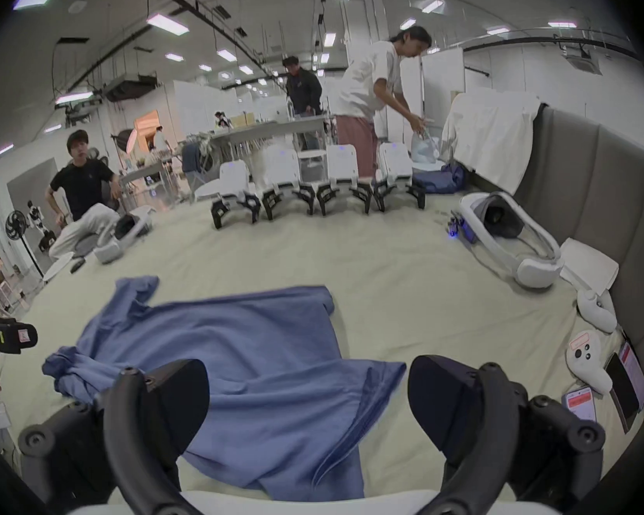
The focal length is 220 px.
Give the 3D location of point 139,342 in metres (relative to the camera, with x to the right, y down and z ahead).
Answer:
(-0.318, 0.151, 0.280)

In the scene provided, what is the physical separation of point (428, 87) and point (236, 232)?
3.830 metres

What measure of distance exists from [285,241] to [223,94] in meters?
8.267

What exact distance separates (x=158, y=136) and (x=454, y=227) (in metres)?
6.989

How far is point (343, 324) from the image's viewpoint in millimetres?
312

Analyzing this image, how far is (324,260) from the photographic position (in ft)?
1.461

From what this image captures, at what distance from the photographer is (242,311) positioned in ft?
1.109

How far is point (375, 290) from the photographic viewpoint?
0.362m

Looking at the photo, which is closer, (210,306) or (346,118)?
(210,306)

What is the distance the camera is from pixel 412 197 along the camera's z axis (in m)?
0.682

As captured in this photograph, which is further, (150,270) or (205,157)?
(205,157)

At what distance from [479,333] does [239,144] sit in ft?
8.280

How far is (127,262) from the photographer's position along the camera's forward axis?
0.530 meters

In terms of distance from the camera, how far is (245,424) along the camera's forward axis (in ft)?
0.628

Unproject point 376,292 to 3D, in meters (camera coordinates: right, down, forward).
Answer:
(0.091, 0.058, 0.357)

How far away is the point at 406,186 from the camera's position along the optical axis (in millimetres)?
608

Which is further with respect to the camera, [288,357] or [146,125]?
[146,125]

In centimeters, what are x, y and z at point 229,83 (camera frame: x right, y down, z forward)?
(-312.4, -603.4, 556.7)

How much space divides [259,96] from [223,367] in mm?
8291

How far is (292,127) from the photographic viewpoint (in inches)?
72.96

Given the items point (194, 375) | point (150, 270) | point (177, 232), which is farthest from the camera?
point (177, 232)

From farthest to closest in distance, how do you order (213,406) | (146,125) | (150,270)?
(146,125) → (150,270) → (213,406)

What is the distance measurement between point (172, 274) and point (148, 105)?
310.03 inches
